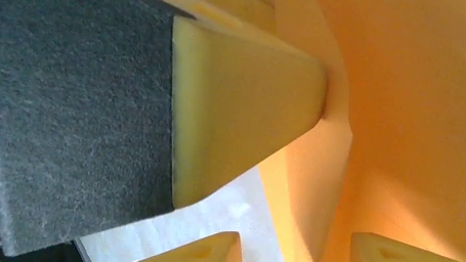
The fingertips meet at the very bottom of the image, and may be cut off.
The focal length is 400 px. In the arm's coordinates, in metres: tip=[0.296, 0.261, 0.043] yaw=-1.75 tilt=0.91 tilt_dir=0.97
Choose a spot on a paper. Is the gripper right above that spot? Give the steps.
Paper: at (448, 4)
Going straight down, the gripper lands at: (381, 216)
Offset right in the picture ≈ 0.019 m
Offset up in the picture ≈ 0.057 m
Picture right, in the arm's axes = (cos(yaw), sin(yaw)) = (cos(-1.75), sin(-1.75)) = (-0.178, -0.984)
Picture up, in the arm's axes = (-sin(yaw), cos(yaw)) = (0.984, -0.178)
Move = offset right * picture right + offset up * picture up = 0.019 * (-0.178, -0.984) + 0.057 * (0.984, -0.178) = (0.053, -0.029) m
Target = tip + move = (0.296, 0.261) + (0.053, -0.029) = (0.349, 0.232) m
Distance to move = sqrt(0.053^2 + (-0.029)^2) = 0.060 m
Lined up (within 0.02 m)? 0.060 >= 0.02, so no
